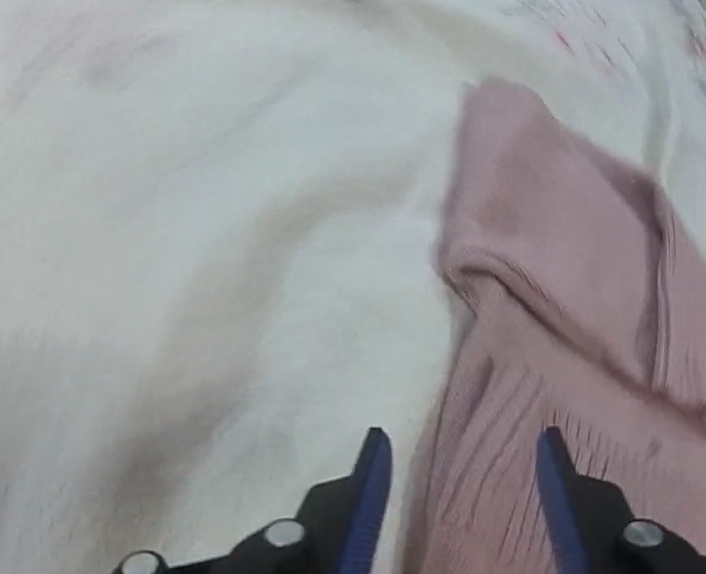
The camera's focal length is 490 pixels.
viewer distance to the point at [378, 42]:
26cm
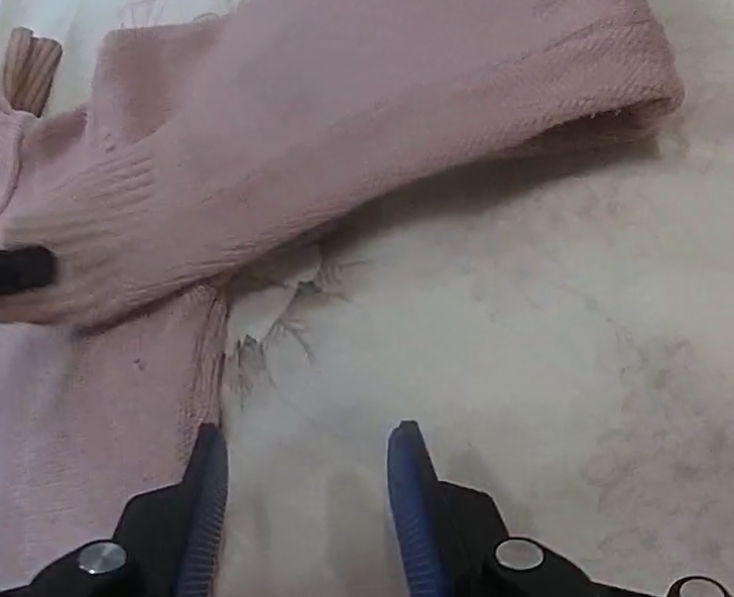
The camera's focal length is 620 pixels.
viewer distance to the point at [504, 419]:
15cm
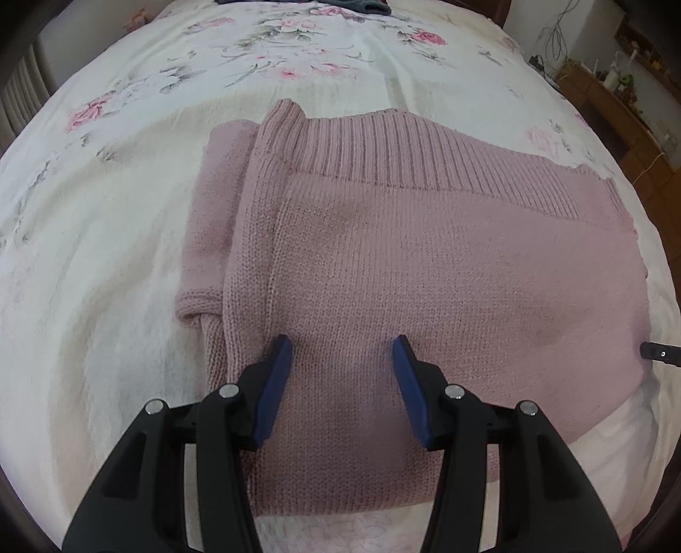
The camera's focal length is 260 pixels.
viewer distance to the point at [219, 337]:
10cm
